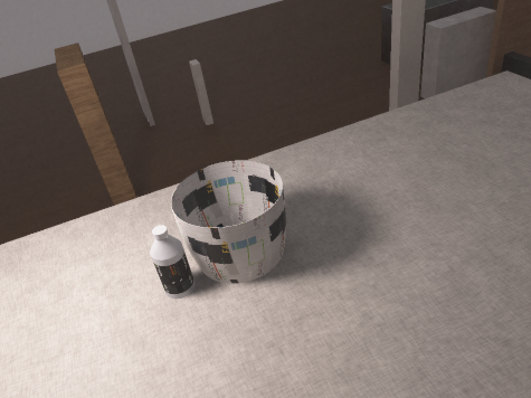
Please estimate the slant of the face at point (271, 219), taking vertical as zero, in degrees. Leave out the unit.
1

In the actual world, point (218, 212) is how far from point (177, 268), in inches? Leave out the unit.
9.3

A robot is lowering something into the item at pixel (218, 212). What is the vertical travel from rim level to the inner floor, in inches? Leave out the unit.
6.8

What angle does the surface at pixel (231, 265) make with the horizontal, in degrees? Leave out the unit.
83

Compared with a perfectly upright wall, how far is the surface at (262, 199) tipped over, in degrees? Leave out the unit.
7

